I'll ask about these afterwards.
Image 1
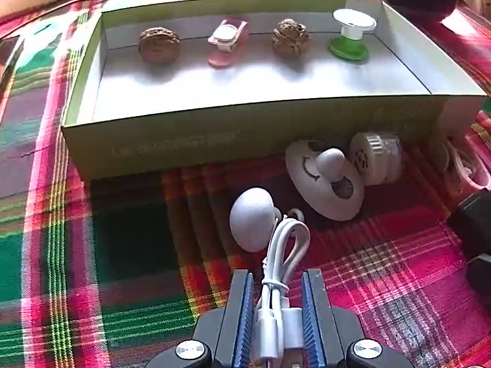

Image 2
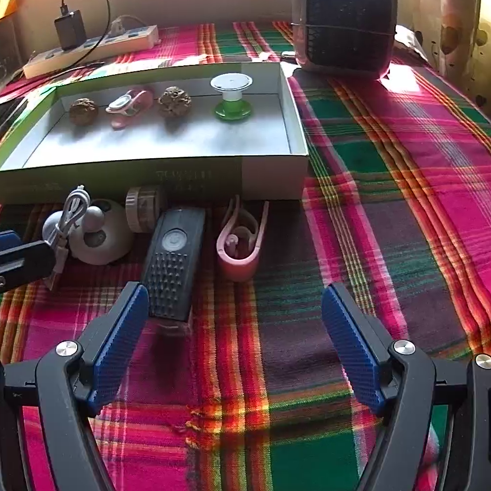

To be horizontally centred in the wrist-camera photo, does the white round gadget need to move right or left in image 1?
Left
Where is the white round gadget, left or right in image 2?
Left
